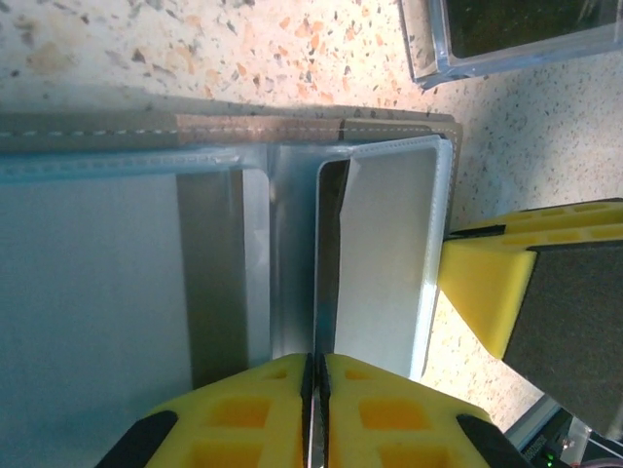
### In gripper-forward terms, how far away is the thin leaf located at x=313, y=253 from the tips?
about 1.4 cm

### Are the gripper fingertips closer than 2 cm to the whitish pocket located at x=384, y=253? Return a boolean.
false

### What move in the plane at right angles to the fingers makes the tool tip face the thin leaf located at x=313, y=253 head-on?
0.1 cm to the left, then 2.5 cm up

